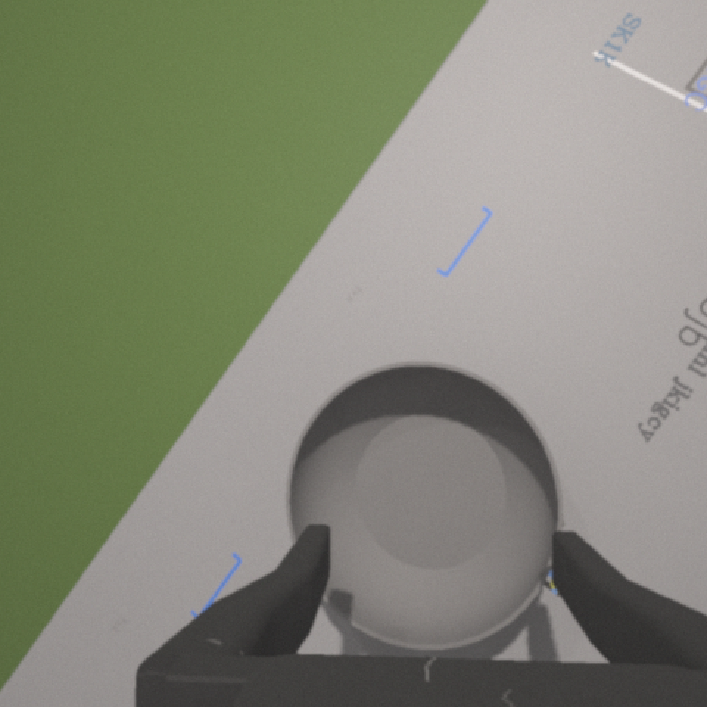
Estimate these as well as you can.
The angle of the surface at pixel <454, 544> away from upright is 90°.
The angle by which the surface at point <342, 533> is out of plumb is 51°.
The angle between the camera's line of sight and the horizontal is 72°.
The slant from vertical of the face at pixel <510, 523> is 59°.
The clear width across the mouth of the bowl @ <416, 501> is 9 cm.
